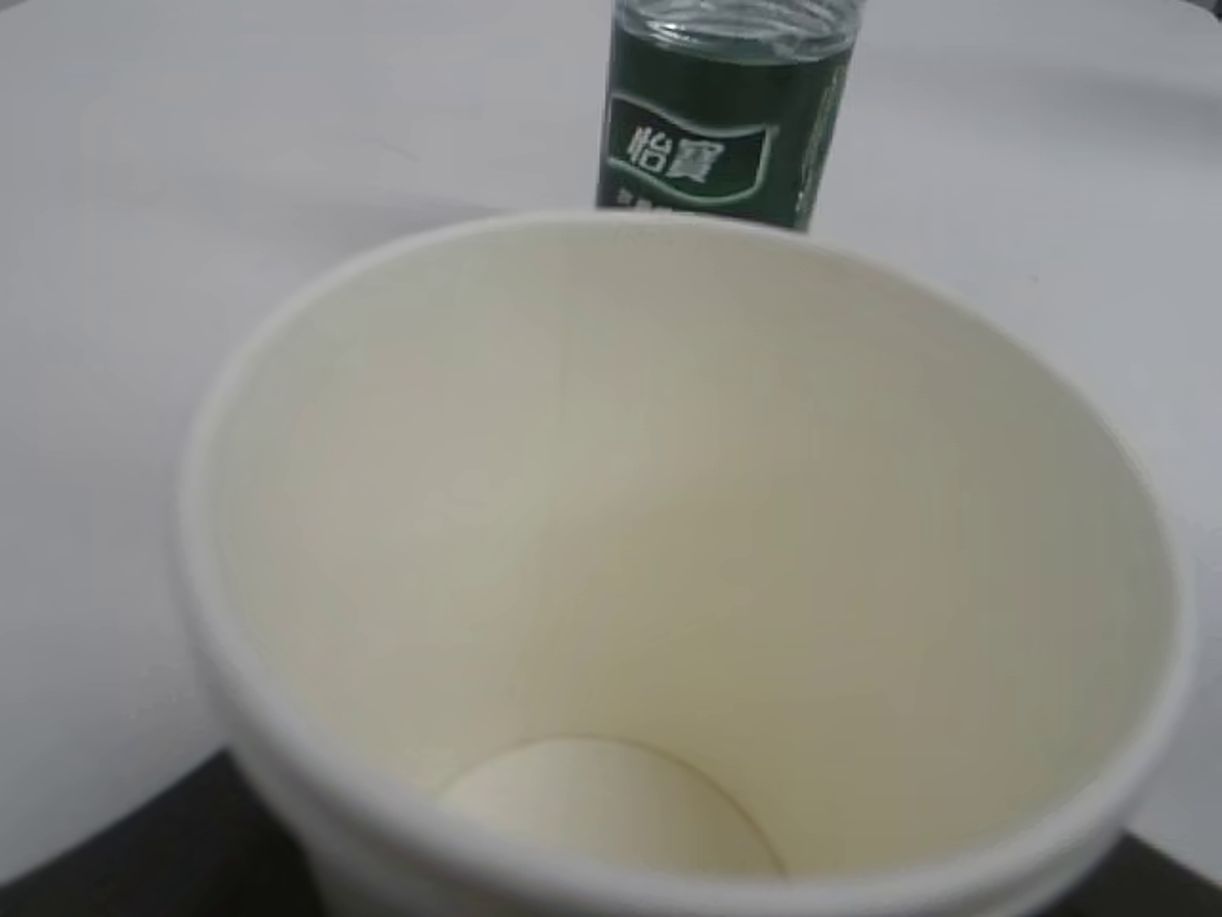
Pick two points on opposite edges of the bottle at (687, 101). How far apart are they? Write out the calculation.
Actual size ≈ 5.4 cm
Opposite edges: (607, 93), (837, 116)
Size in pixels = sqrt((837 - 607)^2 + (116 - 93)^2) = 231 px
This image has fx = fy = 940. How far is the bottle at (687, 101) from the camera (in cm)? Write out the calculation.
Distance from the camera = focal length * actual size / size in pixels = 940 * 5.4 / 231 = 22.0 cm
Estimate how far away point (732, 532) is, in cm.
12.3
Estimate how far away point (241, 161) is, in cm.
32.0
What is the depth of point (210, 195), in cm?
29.9
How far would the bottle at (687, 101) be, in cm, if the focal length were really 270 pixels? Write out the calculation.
Distance from the camera = focal length * actual size / size in pixels = 270 * 5.4 / 231 = 6.3 cm
